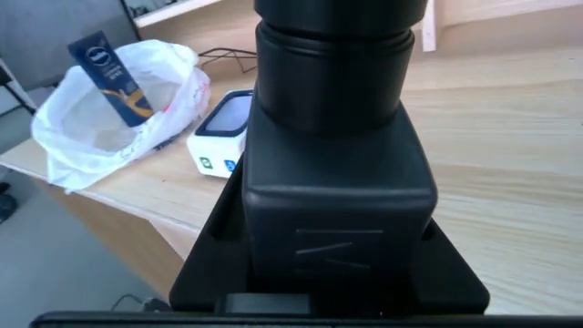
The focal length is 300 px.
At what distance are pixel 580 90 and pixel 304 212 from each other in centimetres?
38.3

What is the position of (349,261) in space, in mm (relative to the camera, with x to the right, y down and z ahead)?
(13, 22, 67)

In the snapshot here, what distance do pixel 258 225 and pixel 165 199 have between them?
0.387 metres

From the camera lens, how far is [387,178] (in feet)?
0.192

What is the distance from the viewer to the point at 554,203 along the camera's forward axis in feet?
0.730

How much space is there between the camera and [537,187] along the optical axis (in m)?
0.237

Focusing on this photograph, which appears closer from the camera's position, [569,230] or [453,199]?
[569,230]

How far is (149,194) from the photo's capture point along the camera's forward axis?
1.425 feet

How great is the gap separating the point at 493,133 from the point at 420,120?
75mm

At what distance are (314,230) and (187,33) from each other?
0.949m

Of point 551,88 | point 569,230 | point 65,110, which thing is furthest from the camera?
point 65,110

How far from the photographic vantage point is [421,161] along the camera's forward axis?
0.063 metres

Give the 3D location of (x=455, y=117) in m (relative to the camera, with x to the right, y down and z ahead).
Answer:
(0.184, -0.054, 0.329)

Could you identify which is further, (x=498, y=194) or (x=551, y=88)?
(x=551, y=88)

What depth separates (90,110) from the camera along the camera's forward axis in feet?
2.101

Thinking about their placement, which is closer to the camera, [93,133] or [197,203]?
[197,203]

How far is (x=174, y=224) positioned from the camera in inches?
14.34

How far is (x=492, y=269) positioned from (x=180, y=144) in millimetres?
471

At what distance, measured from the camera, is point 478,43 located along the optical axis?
16.88 inches

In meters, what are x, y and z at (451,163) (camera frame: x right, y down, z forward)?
(0.154, -0.002, 0.283)

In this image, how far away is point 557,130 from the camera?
0.268m

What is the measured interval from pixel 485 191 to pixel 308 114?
24.8cm

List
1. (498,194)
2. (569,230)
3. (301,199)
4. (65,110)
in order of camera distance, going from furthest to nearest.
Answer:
(65,110) > (498,194) > (569,230) > (301,199)
